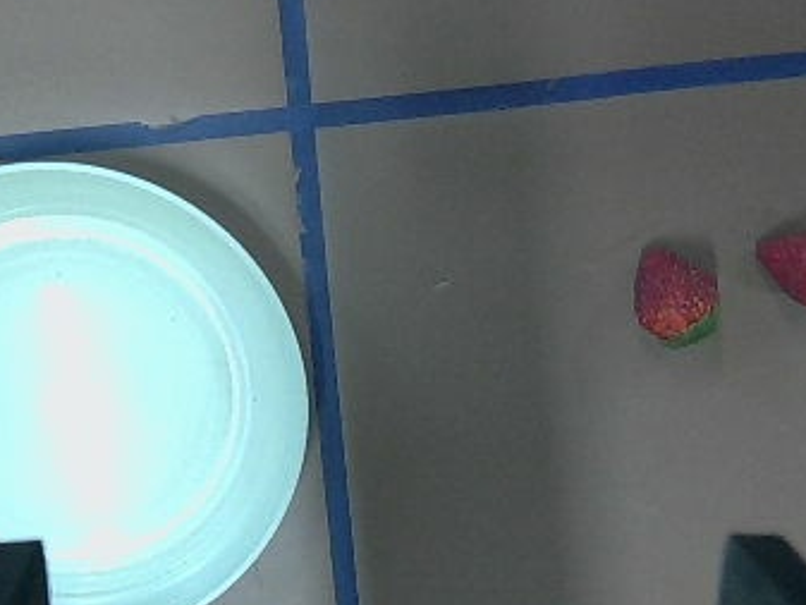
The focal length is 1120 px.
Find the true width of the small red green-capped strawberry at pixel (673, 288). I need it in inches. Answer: Roughly 1.2 inches.
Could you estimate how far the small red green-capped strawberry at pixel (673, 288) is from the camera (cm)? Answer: Roughly 43.4 centimeters.
